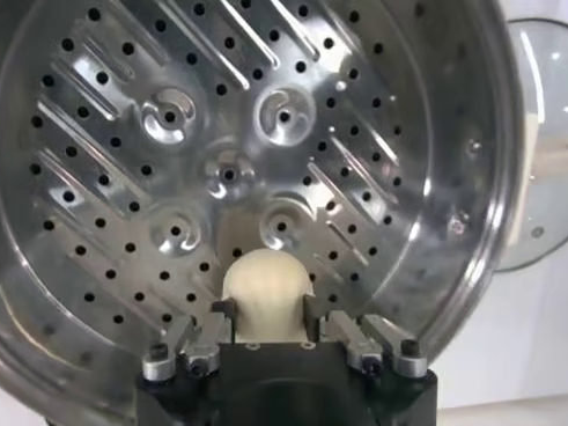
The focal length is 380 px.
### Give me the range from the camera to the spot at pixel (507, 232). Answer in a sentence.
The distance between the lens and the spot at pixel (507, 232) is 0.217 meters.

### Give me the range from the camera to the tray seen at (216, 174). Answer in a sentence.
The distance between the lens and the tray seen at (216, 174) is 0.246 meters.

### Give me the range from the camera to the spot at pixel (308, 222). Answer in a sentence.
The distance between the lens and the spot at pixel (308, 222) is 0.267 meters.

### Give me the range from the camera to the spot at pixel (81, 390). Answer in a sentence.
The distance between the lens and the spot at pixel (81, 390) is 0.196 meters.

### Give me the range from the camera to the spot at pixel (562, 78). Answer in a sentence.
The distance between the lens and the spot at pixel (562, 78) is 0.454 meters.

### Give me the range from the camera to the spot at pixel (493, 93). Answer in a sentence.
The distance between the lens and the spot at pixel (493, 93) is 0.203 meters.

